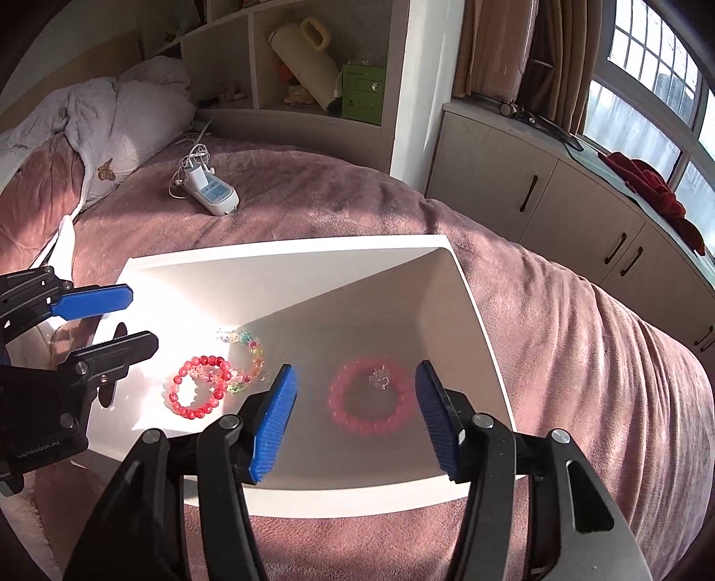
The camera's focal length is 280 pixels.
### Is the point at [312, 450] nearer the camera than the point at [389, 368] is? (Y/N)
Y

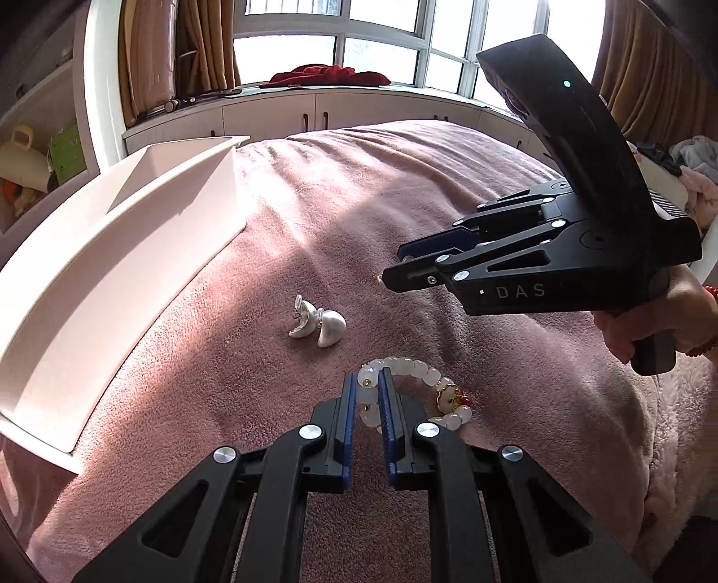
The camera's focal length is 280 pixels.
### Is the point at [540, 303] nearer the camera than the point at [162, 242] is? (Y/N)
Y

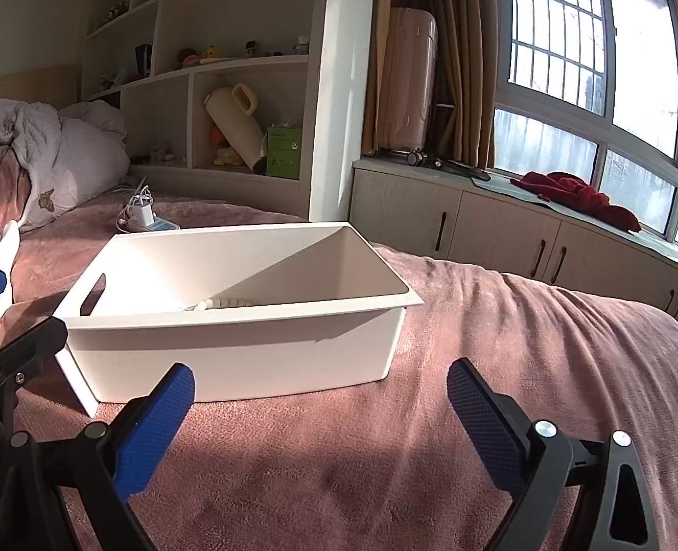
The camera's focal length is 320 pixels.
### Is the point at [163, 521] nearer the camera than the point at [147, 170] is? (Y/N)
Y

